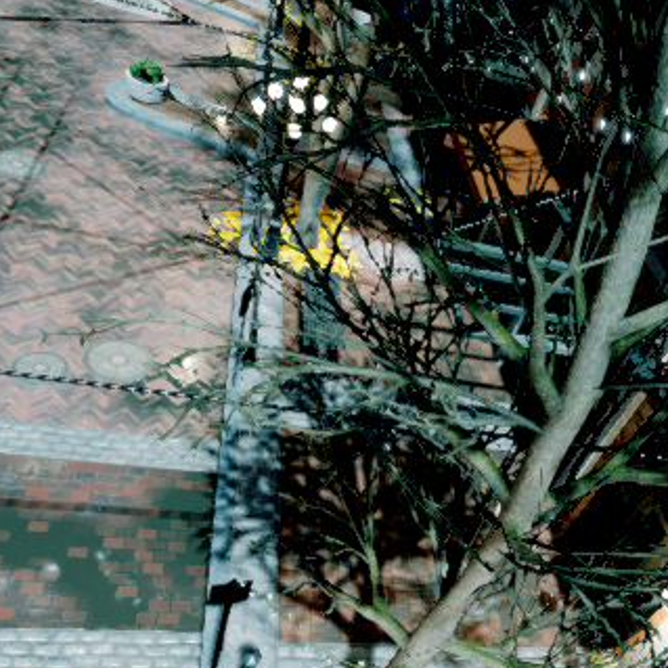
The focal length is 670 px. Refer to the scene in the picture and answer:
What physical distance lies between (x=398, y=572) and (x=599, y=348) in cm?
649

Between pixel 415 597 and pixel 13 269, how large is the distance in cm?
889

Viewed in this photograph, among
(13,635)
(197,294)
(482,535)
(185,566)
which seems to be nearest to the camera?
(13,635)

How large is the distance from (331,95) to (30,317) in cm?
677

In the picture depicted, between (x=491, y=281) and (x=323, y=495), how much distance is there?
319 inches

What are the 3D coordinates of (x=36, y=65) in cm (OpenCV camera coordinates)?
(-719, -643, 1892)

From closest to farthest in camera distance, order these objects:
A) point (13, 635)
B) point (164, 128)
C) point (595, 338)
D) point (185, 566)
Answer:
point (595, 338), point (13, 635), point (185, 566), point (164, 128)

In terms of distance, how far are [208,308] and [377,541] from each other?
570 cm

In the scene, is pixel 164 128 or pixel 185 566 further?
pixel 164 128

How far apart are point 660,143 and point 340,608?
721 cm

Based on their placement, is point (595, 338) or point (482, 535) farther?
point (482, 535)

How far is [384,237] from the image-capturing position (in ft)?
53.8

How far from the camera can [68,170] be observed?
1551cm

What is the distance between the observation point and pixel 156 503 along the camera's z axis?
9399 millimetres

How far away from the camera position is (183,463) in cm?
1004

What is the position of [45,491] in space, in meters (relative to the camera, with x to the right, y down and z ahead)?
(-3.76, 2.15, 9.22)

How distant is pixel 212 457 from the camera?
10240 millimetres

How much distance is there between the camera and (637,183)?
3209 mm

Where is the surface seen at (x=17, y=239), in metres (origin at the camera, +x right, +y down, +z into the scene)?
(-5.57, -1.55, 13.29)

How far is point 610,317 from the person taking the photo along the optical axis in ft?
11.5

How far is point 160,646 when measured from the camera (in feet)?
25.7

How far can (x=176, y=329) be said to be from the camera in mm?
12342

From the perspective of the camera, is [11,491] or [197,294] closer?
[11,491]
